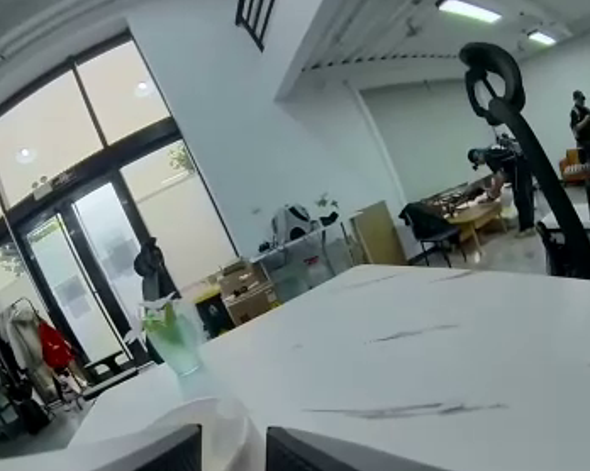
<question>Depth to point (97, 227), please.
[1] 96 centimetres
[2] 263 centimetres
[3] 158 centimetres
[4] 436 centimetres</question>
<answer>2</answer>
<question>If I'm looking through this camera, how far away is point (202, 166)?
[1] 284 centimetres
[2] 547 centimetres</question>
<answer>1</answer>
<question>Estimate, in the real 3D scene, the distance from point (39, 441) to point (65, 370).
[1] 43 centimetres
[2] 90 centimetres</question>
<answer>2</answer>
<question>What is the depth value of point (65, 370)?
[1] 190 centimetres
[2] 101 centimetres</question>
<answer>1</answer>
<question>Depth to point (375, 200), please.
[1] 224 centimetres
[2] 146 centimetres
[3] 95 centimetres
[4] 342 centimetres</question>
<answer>4</answer>
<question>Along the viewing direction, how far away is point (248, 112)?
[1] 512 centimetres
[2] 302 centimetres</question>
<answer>2</answer>
